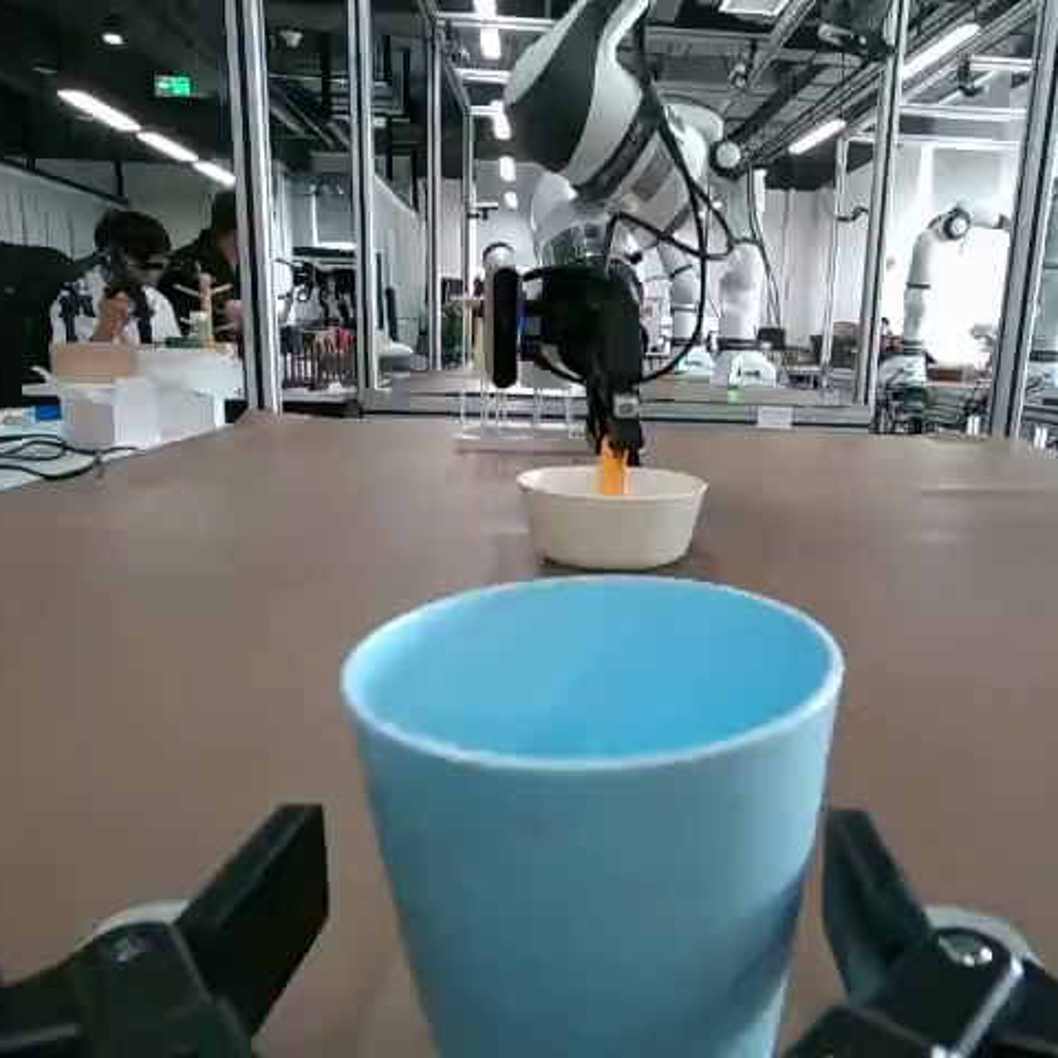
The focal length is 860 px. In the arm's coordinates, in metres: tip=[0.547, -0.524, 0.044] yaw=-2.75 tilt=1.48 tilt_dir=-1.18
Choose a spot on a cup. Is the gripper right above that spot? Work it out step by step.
Cup: pixel (591, 816)
Where the gripper would land: (578, 1048)
Offset right in the image ≈ 0.005 m
Offset up in the image ≈ -0.046 m (measured in the arm's xy plane; from this camera angle, the point appears above the landing spot)
Image right, in the arm's axes = (cos(yaw), sin(yaw)) = (cos(-2.75), sin(-2.75)) = (-0.924, -0.382)
Image up, in the arm's axes = (-sin(yaw), cos(yaw)) = (0.382, -0.924)
Move = offset right × image right + offset up × image up = 0.005 × (-0.924, -0.382) + (-0.046) × (0.382, -0.924) = (-0.022, 0.041) m
Goal = tip + move = (0.547, -0.524) + (-0.022, 0.041) = (0.525, -0.483) m
Distance to move = √((-0.022)² + 0.041²) = 0.047 m
Lined up (within 0.02 m)? 0.047 ≥ 0.02, so no
